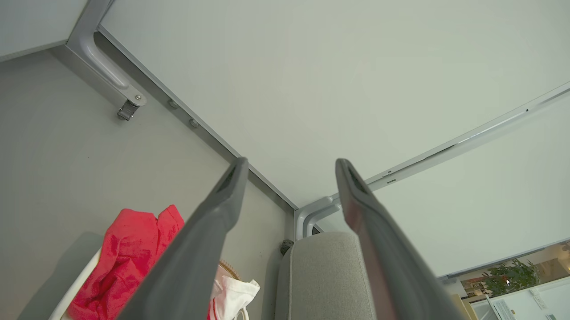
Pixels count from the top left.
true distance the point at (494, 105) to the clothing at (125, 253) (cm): 104.6
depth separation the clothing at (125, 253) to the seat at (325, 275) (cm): 29.7
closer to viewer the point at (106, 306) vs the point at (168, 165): point at (106, 306)
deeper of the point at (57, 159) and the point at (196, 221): point at (57, 159)
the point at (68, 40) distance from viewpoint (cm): 48.2
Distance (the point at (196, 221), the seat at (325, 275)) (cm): 63.9
